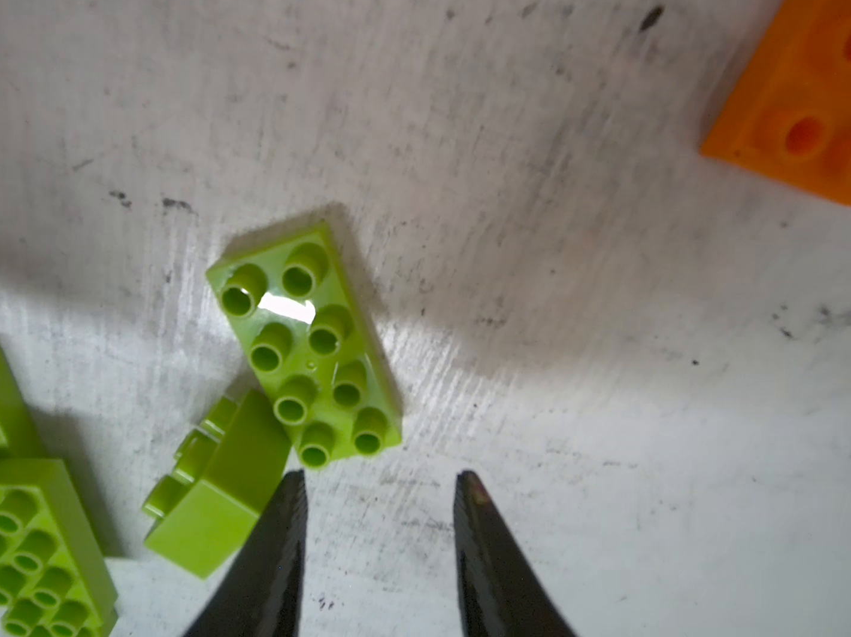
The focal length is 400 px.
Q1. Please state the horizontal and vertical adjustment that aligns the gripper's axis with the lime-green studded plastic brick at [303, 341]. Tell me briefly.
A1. Move 2.1 cm left and 2.5 cm up.

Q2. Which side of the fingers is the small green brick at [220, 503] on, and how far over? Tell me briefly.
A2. 4.0 cm left, more or less.

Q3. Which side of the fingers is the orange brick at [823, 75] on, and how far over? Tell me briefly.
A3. 8.8 cm right, more or less.

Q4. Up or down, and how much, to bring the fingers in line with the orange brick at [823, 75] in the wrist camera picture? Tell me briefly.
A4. Go 8.5 cm up.

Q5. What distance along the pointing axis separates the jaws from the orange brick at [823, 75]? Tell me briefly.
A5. That'd be 2.7 cm.

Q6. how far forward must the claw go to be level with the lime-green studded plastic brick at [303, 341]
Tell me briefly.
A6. Around 2.4 cm to go.

